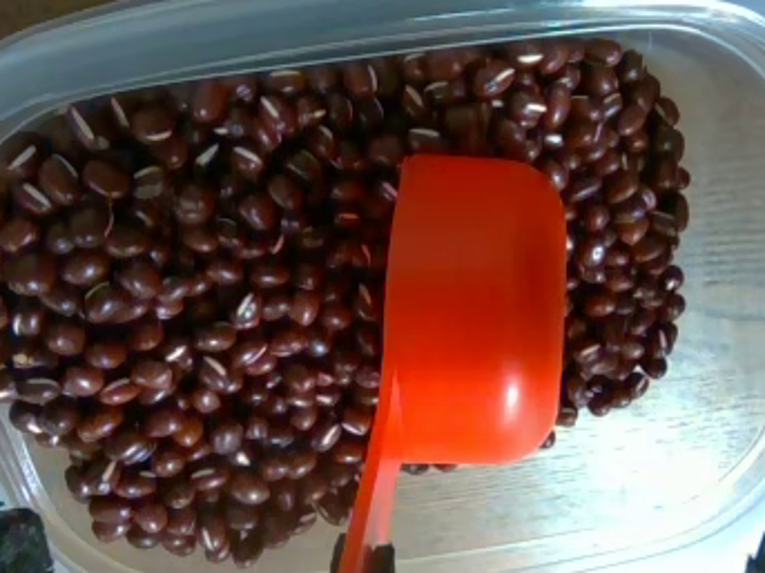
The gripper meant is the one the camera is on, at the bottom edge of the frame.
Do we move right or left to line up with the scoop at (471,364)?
right
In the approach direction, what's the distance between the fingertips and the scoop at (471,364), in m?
0.032 m
